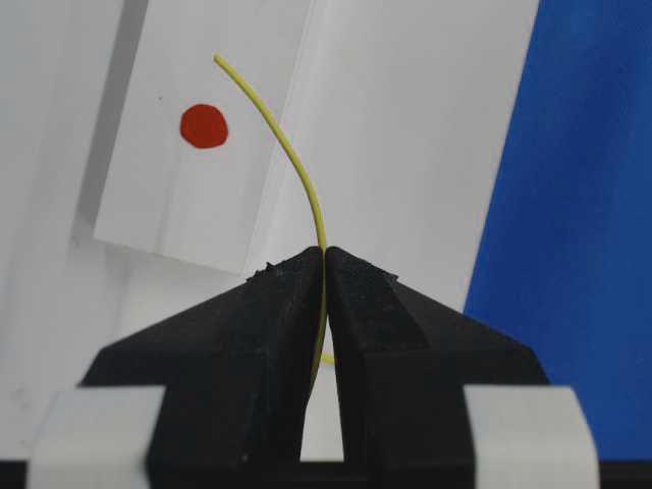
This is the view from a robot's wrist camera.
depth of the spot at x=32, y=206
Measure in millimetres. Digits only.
243
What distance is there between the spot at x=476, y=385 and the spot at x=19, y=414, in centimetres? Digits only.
21.9
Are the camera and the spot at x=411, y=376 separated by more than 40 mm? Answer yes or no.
Yes.
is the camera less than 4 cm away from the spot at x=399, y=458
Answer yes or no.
No.
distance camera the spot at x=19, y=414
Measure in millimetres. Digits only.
242
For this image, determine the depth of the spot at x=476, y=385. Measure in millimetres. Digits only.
72
